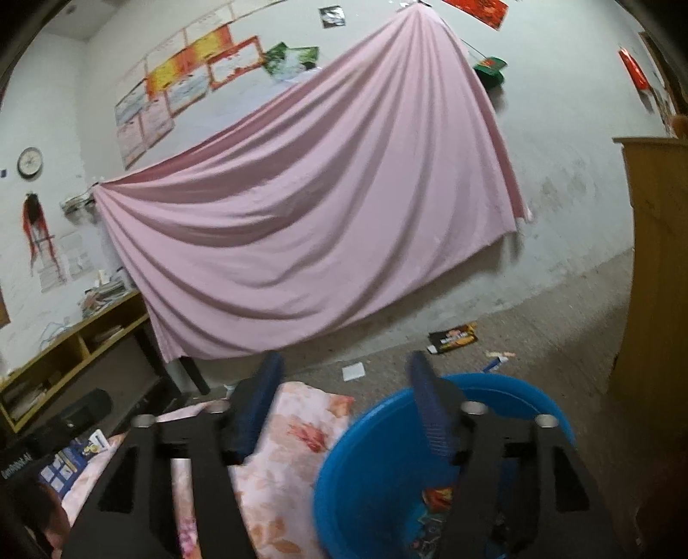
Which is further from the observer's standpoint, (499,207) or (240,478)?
(499,207)

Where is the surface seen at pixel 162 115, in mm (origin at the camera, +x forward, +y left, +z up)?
(870, 877, 837)

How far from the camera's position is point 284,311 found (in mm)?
1041

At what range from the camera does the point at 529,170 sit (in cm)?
87.2

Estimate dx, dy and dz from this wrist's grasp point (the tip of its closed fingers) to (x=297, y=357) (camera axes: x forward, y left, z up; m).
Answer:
(1.098, 0.210, -0.303)

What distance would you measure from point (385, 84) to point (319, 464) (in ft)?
3.69

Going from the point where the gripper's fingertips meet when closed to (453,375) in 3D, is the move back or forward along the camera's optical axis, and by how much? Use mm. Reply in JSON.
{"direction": "forward", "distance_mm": 177}

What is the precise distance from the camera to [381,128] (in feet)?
2.78

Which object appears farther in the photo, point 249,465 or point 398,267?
point 398,267

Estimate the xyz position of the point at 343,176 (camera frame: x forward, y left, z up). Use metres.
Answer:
(0.921, -0.009, 0.404)

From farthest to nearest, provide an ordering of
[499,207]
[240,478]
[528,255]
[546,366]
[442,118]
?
[528,255] > [499,207] > [442,118] > [546,366] > [240,478]

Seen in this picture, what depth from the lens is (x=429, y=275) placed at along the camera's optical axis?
3.211 feet

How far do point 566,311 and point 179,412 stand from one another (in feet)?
4.52

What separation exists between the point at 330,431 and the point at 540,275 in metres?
1.24

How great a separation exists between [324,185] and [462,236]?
56.1 cm

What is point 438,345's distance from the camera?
1.06m

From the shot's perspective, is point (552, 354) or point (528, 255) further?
point (528, 255)

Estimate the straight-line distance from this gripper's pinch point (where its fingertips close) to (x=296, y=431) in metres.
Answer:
0.22

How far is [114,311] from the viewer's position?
0.93 metres

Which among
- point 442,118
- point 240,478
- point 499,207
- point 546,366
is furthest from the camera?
point 499,207

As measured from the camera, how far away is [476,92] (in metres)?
0.72

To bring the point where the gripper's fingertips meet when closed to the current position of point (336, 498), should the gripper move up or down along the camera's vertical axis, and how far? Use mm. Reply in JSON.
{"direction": "down", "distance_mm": 189}

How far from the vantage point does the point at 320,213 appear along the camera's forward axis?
96.5cm

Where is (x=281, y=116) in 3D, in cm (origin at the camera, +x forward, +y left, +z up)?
(84.1, 22.7, 64.9)

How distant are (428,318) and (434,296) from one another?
10.8 cm

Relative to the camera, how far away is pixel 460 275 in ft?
3.46

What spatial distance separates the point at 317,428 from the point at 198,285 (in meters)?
0.94
